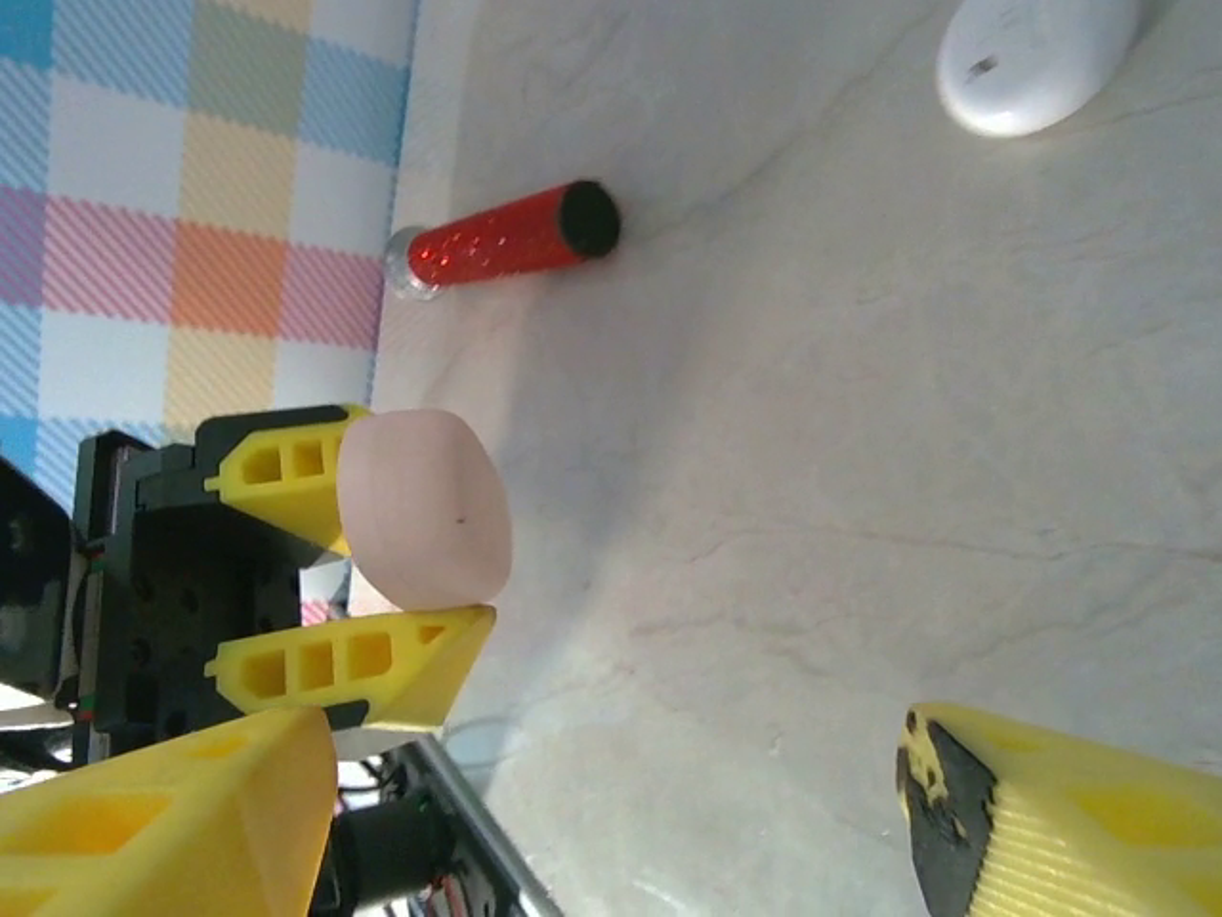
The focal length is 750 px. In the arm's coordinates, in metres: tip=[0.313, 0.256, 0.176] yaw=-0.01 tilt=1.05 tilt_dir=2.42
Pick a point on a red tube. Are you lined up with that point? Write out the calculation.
Red tube: pixel (558, 228)
Going straight down, the gripper lands at: (1130, 649)
Gap right in the image ≈ -0.206 m
Gap up in the image ≈ 0.185 m
Image right, in the arm's axes = (cos(yaw), sin(yaw)) = (cos(-0.01), sin(-0.01)) = (1.000, -0.010)
Image up, in the arm's axes = (-sin(yaw), cos(yaw)) = (0.010, 1.000)
Move = gap right * image right + gap up * image up = -0.206 * (1.000, -0.010) + 0.185 * (0.010, 1.000) = (-0.204, 0.187) m
Goal = tip + move = (0.313, 0.256) + (-0.204, 0.187) = (0.109, 0.443) m
Distance to move = sqrt((-0.204)^2 + 0.187^2) = 0.277 m
Lined up (within 0.02 m)? 0.277 >= 0.02, so no
